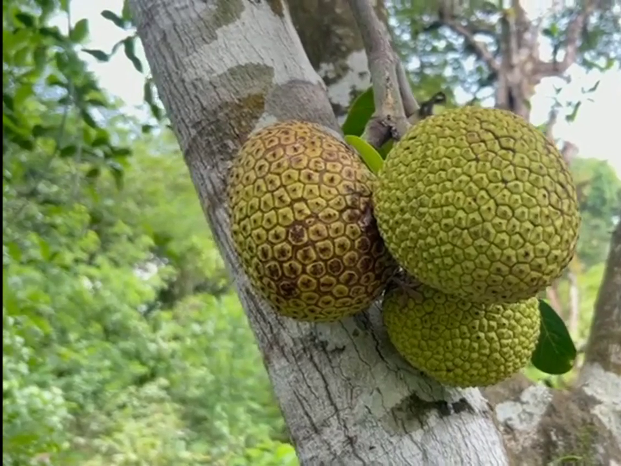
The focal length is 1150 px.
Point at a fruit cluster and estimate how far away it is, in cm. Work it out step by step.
Pixel: (413, 233)
Edges: (231, 204), (569, 261)
Apparent size = √((569 − 231)² + (261 − 204)²) = 343 px
Real size ≈ 17.0 cm
Depth = focal length × real size / apparent size = 1150 × 17.0 / 343 = 57.0 cm
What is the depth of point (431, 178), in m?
0.558
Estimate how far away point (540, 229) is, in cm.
55.3
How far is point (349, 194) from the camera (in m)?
0.583
